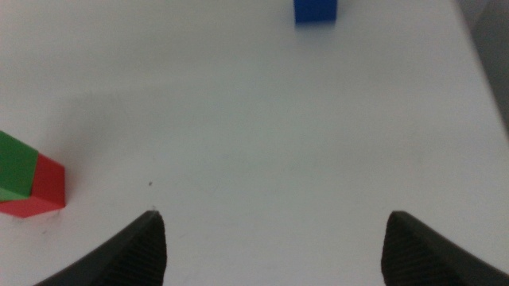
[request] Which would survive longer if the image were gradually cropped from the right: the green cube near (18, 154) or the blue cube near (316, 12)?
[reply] the green cube
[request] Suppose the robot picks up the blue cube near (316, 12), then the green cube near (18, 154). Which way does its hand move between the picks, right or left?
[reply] left
